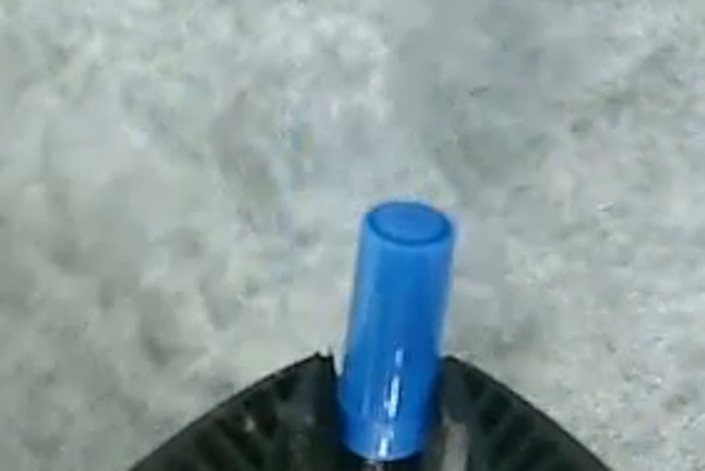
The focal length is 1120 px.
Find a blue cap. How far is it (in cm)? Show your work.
Pixel: (397, 295)
Endpoints: (377, 462), (412, 203)
Apparent size = sqrt((412 - 377)**2 + (462 - 203)**2) = 261 px
Real size ~ 2.9 cm
Depth = focal length * real size / apparent size = 1120 * 2.9 / 261 = 12.4 cm
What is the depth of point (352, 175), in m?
0.199
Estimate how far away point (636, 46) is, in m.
0.188
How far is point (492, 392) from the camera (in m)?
0.124
